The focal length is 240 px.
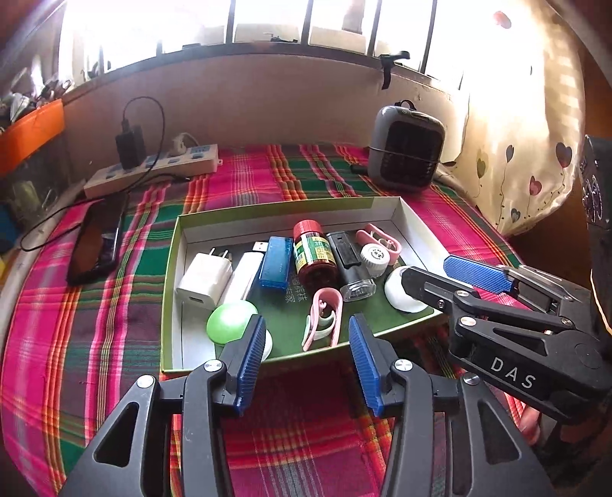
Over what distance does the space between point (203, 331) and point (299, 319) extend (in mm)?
74

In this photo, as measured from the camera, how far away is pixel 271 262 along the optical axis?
19.2cm

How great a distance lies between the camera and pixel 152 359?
136 mm

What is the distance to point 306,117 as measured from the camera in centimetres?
41.4

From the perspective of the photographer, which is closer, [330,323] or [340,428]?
[340,428]

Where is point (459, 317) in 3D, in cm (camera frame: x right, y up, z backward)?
(6.9, -2.6, -8.7)

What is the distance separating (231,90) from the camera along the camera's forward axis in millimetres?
340

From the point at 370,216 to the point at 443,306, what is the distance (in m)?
0.17

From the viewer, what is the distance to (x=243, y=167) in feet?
1.16

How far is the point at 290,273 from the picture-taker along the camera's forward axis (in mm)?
206

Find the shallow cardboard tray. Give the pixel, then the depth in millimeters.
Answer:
(170, 268), 157 millimeters

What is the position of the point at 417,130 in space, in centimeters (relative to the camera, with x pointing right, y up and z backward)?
(16.4, 19.1, -28.0)

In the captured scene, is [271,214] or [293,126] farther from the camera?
[293,126]

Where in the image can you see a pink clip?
(324, 317)

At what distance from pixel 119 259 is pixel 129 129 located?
24.1 centimetres

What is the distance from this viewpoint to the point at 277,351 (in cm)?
15.5

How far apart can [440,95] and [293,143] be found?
0.39 metres

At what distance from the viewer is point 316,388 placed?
0.462ft

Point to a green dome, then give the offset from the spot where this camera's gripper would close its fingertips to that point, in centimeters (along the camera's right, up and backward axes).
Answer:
(231, 319), offset (-4.6, -0.3, -0.8)

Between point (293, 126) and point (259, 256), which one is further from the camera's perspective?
point (293, 126)
